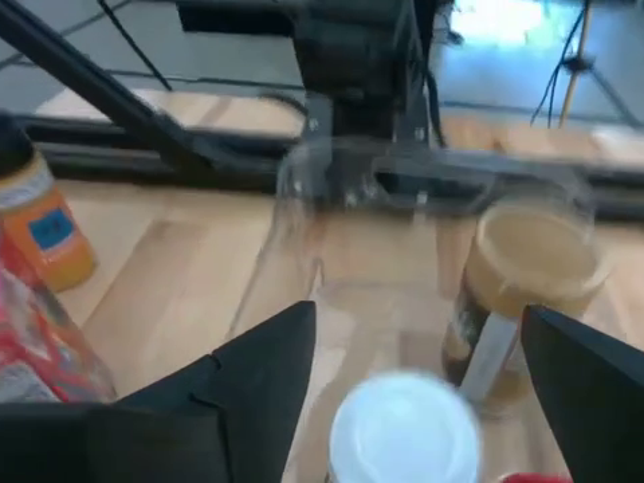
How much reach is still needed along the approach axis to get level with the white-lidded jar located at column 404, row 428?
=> 0.007 m
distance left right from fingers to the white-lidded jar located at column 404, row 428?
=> 0.005 m left
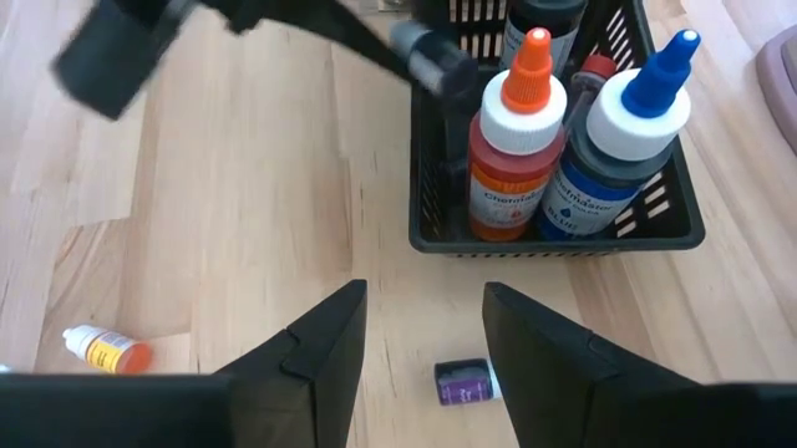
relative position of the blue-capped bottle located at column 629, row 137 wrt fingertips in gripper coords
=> 0.063 m right, then 0.037 m up, then 0.033 m forward
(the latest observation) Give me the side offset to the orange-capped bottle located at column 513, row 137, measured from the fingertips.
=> 0.028 m right
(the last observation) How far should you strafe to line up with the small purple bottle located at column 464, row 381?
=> 0.020 m right
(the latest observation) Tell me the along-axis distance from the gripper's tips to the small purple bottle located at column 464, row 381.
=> 0.049 m
